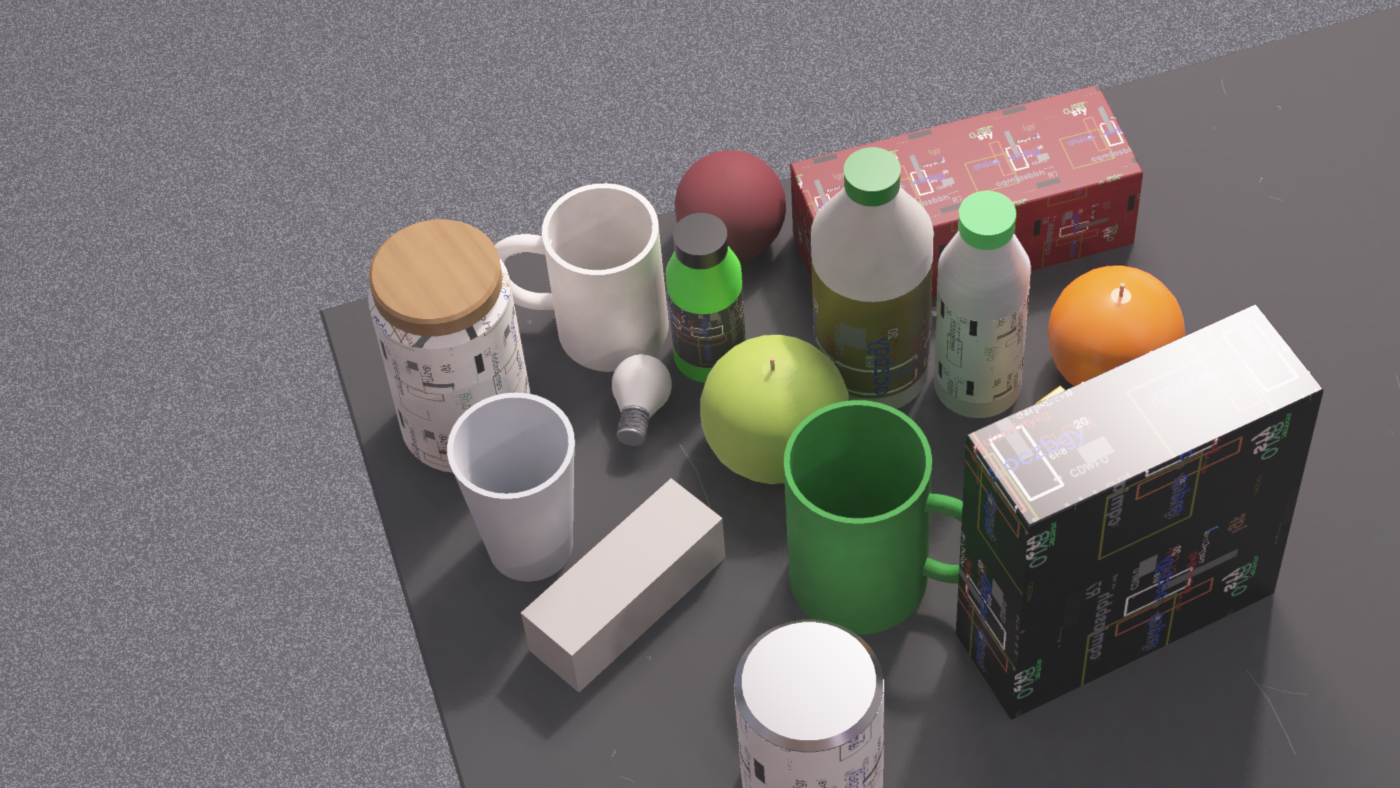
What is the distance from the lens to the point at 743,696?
1.296 meters

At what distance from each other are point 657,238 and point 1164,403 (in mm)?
339

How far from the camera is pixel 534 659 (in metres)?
1.440

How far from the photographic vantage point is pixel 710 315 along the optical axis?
4.880ft

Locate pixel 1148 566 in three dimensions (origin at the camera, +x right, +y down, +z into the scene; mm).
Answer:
(228, 88, 1339)

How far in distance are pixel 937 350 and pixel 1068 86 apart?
141.2 centimetres

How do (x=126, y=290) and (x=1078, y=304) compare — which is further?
(x=126, y=290)

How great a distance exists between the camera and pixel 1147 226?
5.217 ft

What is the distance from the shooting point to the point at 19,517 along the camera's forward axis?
2.597 m

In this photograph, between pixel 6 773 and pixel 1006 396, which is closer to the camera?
pixel 1006 396

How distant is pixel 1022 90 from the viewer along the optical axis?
2847 mm

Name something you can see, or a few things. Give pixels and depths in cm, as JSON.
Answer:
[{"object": "bottle", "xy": [981, 310], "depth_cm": 143.2}, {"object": "ball", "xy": [735, 199], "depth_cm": 154.0}]

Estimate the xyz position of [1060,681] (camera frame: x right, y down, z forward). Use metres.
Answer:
(0.191, 0.152, 1.395)

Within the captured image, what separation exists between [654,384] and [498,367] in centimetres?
10.5

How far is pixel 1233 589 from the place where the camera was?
1410 mm

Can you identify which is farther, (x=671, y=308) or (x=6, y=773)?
(x=6, y=773)

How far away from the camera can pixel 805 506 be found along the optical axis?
1355mm

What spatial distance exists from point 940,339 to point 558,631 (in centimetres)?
27.3
